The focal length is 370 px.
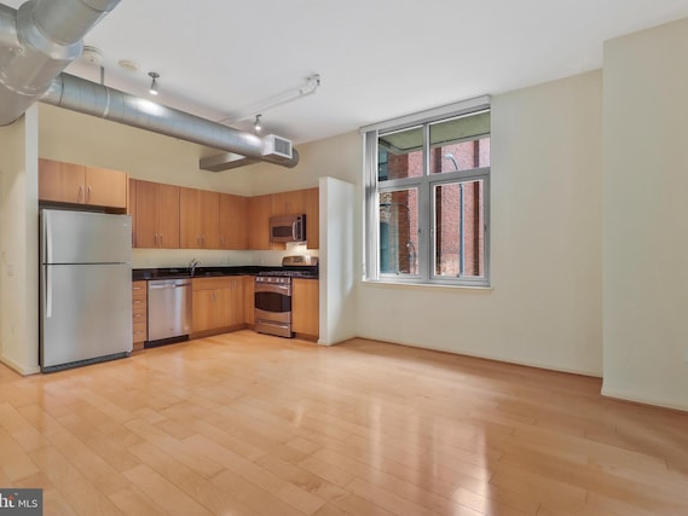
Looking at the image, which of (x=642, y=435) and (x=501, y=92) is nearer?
(x=642, y=435)

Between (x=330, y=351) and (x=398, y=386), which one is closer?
(x=398, y=386)

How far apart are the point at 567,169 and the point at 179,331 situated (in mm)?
5132

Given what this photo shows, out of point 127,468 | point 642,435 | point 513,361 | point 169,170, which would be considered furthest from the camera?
point 169,170

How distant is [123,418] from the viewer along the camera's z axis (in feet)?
9.00

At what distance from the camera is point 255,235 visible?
6.38 metres

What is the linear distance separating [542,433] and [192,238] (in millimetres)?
5081

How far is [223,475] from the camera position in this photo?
204cm

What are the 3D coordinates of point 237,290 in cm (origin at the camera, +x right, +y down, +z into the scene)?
(-170, 52, 589)

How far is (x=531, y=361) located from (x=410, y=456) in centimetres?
239

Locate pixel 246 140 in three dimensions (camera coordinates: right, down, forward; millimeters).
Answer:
(-1228, -1471, 4631)

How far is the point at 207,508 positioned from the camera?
1.77m

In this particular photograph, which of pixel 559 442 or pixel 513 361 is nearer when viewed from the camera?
pixel 559 442

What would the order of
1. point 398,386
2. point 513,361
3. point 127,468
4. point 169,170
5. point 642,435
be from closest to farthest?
point 127,468 < point 642,435 < point 398,386 < point 513,361 < point 169,170

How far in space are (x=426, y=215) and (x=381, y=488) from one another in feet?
11.5

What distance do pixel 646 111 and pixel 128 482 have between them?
4440 millimetres

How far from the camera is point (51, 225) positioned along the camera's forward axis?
377 cm

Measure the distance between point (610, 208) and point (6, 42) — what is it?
177 inches

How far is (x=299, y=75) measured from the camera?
3.74m

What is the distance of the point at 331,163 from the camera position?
5712mm

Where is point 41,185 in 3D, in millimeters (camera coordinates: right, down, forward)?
(-3204, -769, 3926)

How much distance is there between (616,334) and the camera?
3106 mm

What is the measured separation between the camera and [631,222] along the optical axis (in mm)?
3035
